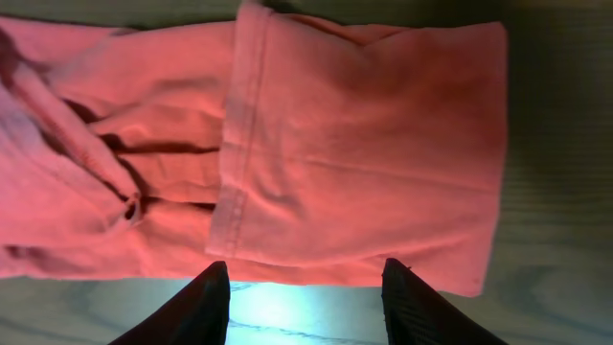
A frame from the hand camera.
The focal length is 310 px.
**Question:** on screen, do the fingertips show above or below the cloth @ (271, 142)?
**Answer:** below

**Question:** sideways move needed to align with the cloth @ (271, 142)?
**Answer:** left: 0.9 inches

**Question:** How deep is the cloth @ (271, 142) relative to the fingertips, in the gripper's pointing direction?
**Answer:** 5.1 inches

